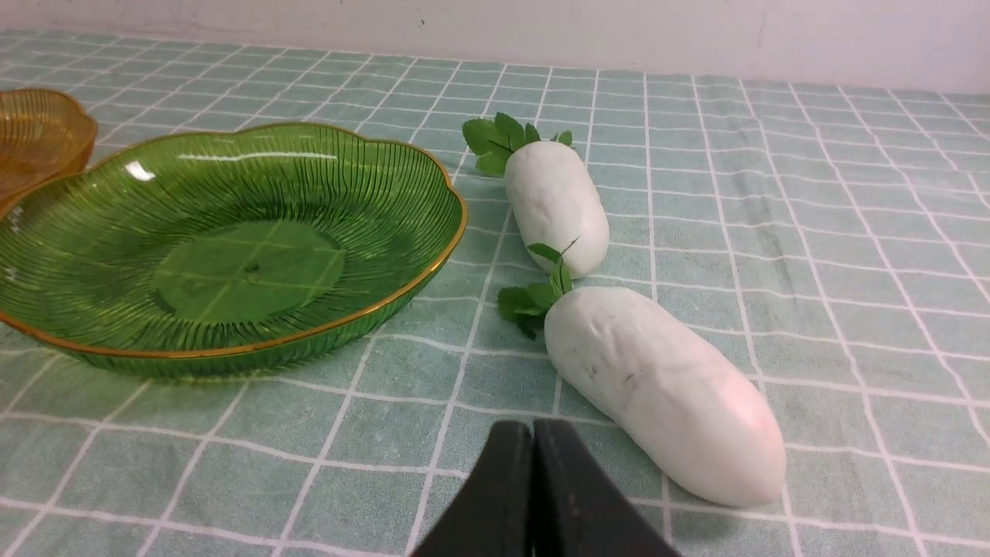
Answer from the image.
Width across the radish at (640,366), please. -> My estimate is 5.1 centimetres.
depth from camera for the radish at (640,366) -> 28.3 centimetres from the camera.
